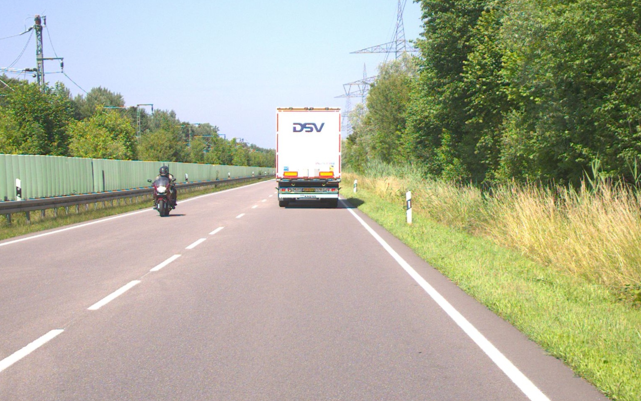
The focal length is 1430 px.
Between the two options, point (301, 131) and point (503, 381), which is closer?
point (503, 381)

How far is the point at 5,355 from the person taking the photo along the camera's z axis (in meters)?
11.7

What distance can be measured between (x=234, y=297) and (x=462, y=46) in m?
28.8

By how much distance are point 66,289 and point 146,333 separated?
16.8ft

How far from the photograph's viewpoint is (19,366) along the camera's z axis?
11.1m

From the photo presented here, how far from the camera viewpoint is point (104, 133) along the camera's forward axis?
7363 cm

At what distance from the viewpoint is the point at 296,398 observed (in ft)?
31.7

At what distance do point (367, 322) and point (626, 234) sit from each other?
16.8 feet

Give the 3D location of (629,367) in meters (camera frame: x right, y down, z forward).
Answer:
(2.29, 1.23, 10.65)

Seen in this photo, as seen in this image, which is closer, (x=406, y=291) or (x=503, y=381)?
(x=503, y=381)

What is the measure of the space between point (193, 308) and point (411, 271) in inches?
258

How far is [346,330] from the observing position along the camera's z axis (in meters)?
13.8

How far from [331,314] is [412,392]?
5.33 m

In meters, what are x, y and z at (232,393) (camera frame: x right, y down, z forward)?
(-0.61, 1.31, 9.84)

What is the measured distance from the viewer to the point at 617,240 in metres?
20.0

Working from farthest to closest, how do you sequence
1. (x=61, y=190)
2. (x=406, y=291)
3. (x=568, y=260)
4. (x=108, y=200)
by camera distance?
1. (x=108, y=200)
2. (x=61, y=190)
3. (x=568, y=260)
4. (x=406, y=291)

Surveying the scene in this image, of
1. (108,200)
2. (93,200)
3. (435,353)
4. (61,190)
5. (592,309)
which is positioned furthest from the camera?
(108,200)

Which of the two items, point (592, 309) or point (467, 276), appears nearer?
point (592, 309)

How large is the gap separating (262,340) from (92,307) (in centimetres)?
343

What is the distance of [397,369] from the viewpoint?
10973 mm

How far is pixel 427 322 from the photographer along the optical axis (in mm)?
14561

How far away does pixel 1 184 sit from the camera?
117 feet

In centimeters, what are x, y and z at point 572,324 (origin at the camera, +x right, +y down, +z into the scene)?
(235, 115, 1343)
